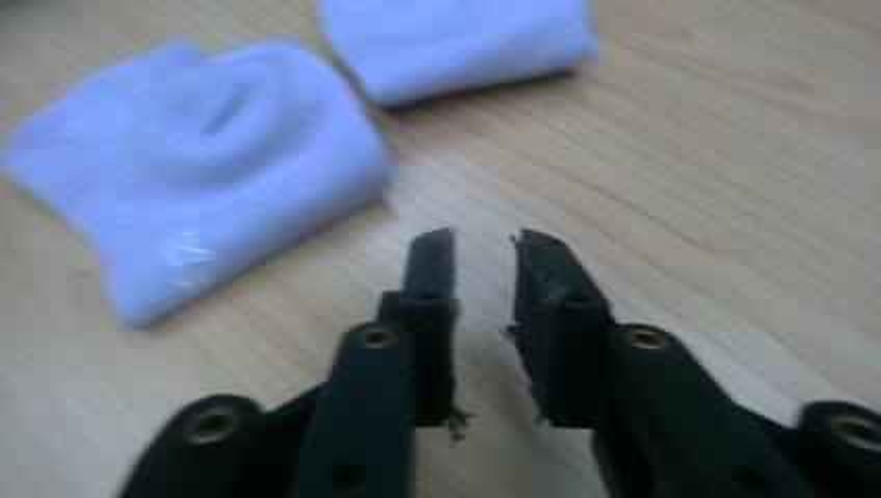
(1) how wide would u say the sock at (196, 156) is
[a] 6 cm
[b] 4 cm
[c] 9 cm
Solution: c
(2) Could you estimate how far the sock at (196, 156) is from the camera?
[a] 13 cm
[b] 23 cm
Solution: a
